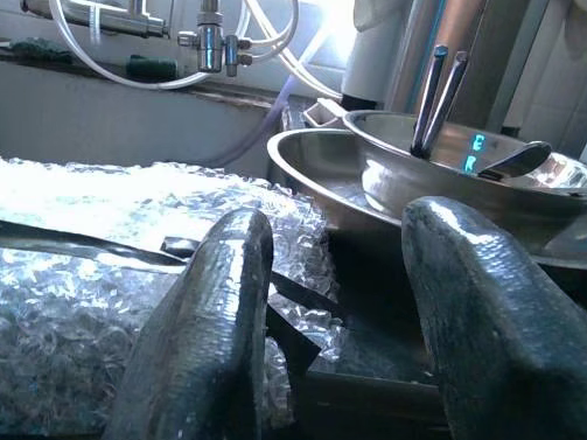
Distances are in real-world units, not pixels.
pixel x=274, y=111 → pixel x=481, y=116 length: 260 mm
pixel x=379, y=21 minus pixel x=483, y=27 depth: 90 mm
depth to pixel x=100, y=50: 590 mm
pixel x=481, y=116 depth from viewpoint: 423 mm
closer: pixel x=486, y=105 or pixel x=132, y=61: pixel x=486, y=105
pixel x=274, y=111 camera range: 595 mm
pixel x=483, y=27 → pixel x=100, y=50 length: 457 mm
